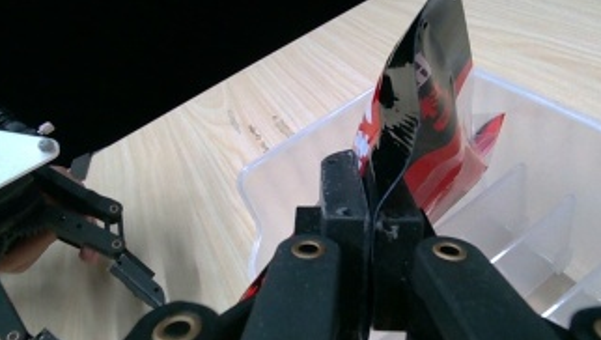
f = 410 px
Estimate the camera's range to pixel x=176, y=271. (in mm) 294 mm
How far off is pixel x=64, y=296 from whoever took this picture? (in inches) 12.5 in
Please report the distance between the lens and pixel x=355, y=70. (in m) 0.390 m
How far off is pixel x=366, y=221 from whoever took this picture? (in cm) 7.7 cm
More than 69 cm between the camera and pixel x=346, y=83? No
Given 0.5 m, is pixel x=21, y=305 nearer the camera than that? Yes
